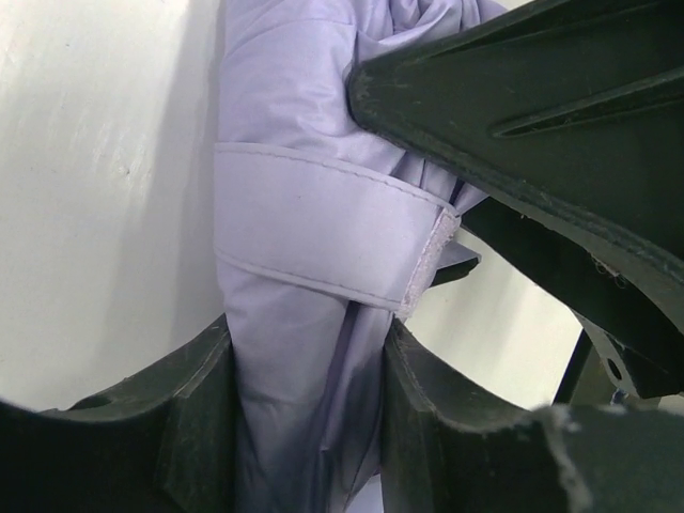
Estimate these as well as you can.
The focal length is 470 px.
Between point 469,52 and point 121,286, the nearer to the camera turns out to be point 469,52.
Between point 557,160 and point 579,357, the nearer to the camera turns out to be point 557,160.
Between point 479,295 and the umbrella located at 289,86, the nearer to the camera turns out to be the umbrella located at 289,86.
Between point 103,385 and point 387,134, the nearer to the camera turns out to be point 387,134.
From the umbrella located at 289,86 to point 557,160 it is 2.3 inches.
